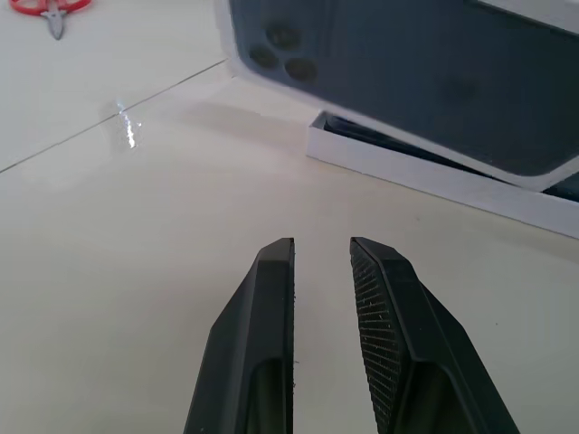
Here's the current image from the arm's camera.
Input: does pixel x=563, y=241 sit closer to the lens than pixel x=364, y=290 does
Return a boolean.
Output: false
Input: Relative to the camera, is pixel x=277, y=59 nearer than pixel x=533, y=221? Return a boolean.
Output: true
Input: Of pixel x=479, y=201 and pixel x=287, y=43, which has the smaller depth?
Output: pixel x=287, y=43
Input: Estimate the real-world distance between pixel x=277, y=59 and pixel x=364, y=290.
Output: 117 millimetres
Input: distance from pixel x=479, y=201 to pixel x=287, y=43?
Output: 132 millimetres
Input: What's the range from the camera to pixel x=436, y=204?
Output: 200 millimetres
